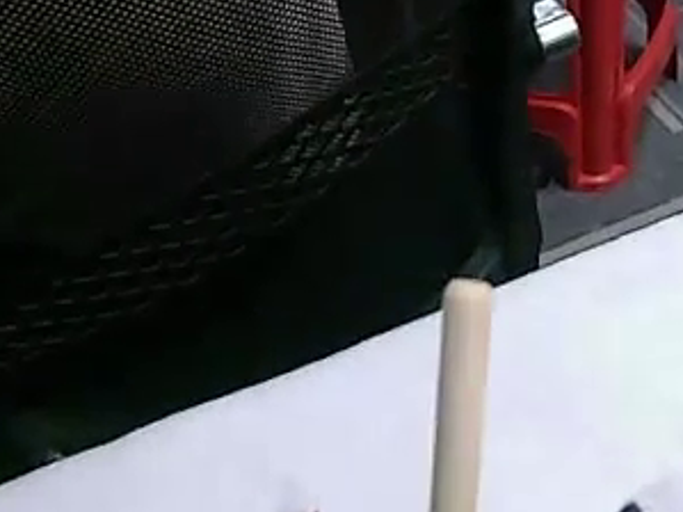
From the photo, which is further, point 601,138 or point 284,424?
point 601,138

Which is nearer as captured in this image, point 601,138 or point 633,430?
point 633,430

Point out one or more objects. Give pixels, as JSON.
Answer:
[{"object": "black mesh chair", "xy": [42, 5]}]

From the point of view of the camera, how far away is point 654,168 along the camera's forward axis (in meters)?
1.385

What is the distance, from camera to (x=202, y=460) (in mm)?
358

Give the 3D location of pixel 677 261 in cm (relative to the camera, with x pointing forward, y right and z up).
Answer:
(37.9, 12.4, -0.2)

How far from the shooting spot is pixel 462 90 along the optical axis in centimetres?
62.4

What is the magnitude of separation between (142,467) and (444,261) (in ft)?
1.173

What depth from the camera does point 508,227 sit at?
70.5 centimetres

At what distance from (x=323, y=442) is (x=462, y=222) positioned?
342mm

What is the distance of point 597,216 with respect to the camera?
52.79 inches

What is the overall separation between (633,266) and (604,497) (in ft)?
0.318

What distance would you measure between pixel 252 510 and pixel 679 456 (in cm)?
14.2

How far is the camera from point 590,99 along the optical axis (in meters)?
1.288

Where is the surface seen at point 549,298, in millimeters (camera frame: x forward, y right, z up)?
(378, 77, -16)

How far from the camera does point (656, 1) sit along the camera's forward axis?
142.5 centimetres

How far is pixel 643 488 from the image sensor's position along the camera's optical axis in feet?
1.056
